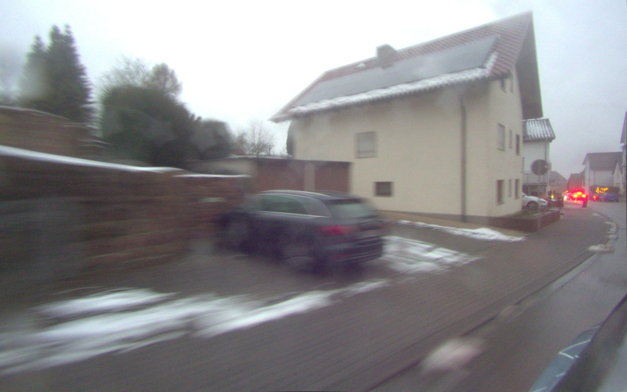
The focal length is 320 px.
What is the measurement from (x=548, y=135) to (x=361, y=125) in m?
20.8

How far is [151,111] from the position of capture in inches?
369

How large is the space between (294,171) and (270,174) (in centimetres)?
112

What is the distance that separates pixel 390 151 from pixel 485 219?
207 inches

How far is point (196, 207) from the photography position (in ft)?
30.1

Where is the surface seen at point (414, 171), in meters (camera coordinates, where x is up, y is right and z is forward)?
(0.92, 5.03, 15.45)

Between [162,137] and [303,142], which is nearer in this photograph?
[162,137]

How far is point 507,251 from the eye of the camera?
8.27 meters

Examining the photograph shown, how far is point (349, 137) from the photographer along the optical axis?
17777 millimetres

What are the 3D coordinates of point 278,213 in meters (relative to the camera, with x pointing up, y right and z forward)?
(-0.40, -0.59, 6.27)

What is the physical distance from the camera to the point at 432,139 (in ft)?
48.7

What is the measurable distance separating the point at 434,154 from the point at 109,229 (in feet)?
43.6

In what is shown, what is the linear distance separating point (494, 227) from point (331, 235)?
1014cm

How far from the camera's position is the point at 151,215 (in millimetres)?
5901

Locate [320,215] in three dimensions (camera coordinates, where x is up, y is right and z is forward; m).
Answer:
(-0.39, 0.19, 5.56)

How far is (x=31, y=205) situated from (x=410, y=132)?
47.0 feet

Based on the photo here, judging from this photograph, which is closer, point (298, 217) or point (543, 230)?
point (298, 217)

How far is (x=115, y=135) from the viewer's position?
7.67 meters

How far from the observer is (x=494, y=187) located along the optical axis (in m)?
13.8

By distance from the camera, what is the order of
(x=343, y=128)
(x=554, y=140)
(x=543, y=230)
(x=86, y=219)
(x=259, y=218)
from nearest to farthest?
(x=86, y=219), (x=259, y=218), (x=543, y=230), (x=343, y=128), (x=554, y=140)

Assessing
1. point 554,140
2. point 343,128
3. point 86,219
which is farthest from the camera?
point 554,140

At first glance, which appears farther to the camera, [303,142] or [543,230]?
[303,142]

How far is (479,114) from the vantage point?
13483 millimetres
